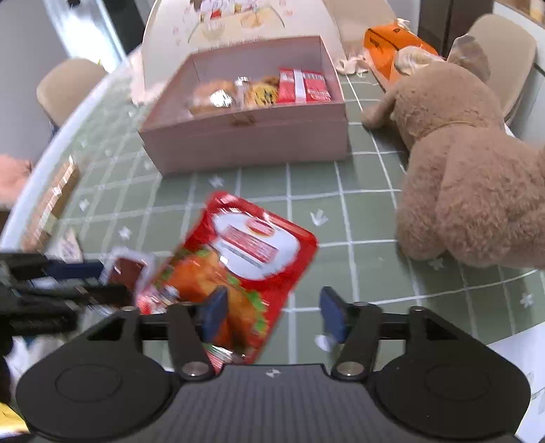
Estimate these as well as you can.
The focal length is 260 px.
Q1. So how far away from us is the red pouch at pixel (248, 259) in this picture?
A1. 19.2 cm

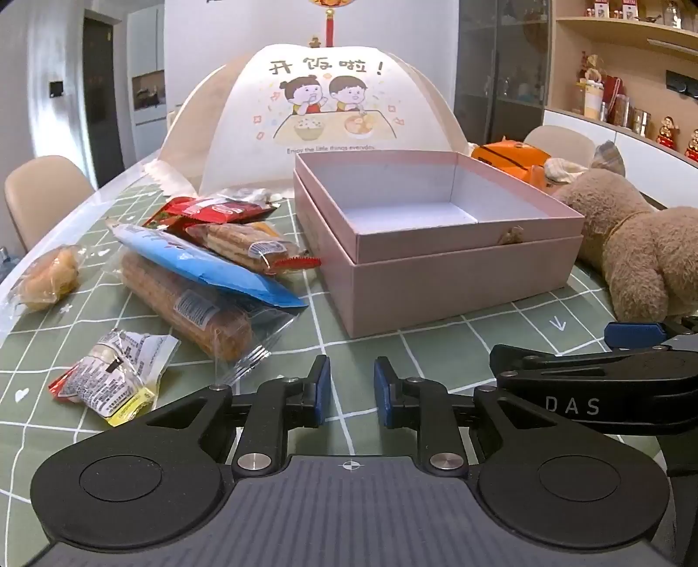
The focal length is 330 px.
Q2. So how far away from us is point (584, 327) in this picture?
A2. 19.9 cm

